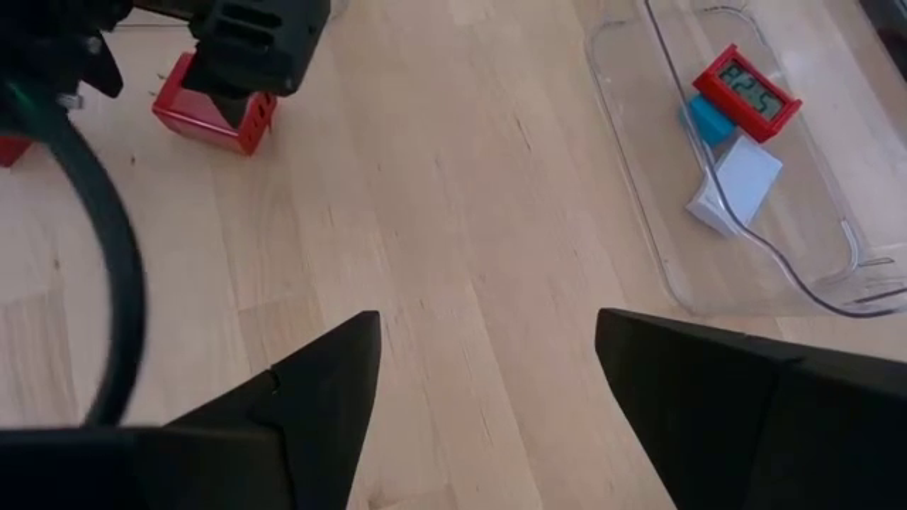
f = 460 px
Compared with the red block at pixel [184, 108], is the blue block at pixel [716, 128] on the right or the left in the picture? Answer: right
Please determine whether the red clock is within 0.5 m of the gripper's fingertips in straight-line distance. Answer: yes
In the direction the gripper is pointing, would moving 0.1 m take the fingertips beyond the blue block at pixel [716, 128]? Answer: no
